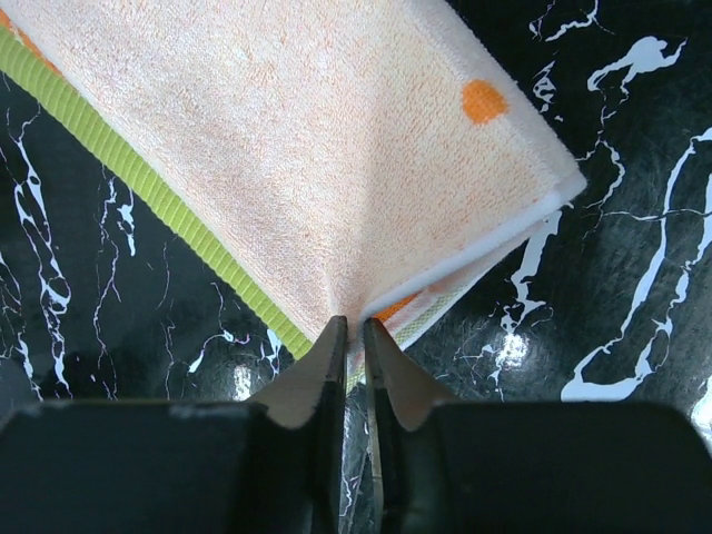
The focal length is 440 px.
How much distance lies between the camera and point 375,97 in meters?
0.135

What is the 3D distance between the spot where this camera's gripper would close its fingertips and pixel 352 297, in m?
0.012

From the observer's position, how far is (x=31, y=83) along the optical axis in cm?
19.6

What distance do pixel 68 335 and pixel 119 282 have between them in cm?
6.8

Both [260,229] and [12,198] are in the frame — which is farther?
[12,198]

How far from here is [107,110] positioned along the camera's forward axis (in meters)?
0.162

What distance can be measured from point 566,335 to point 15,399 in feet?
1.208

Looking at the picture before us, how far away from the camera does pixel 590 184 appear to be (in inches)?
5.35

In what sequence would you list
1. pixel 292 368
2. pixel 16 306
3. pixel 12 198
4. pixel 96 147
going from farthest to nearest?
pixel 16 306 > pixel 12 198 > pixel 96 147 > pixel 292 368

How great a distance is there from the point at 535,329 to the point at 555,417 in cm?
13.2

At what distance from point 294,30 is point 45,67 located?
131 millimetres

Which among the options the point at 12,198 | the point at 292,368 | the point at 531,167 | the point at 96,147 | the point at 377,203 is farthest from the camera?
the point at 12,198

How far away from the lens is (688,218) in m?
0.129

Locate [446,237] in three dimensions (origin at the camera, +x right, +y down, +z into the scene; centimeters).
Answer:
(2.7, -1.1, 13.9)

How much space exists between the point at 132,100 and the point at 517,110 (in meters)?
0.134

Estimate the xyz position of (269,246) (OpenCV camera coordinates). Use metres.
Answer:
(-0.034, -0.009, 0.163)

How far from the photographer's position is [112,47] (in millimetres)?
153

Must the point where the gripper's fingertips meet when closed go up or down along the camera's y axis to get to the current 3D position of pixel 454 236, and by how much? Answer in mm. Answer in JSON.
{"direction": "up", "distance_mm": 30}

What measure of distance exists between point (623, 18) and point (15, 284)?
33.5 cm

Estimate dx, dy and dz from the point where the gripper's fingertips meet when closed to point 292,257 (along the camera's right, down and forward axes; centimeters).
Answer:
(-2.4, -2.5, 1.3)

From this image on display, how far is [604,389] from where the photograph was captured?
0.153 metres

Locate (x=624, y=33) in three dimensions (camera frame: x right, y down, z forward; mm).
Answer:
(74, -67, 121)

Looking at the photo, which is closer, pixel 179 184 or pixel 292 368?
pixel 292 368

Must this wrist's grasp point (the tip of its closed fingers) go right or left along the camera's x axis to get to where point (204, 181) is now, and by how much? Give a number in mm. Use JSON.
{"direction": "left", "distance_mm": 57}

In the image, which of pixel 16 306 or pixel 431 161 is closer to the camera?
pixel 431 161

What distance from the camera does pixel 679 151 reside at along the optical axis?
0.125 m

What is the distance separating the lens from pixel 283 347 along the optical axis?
20.3 cm
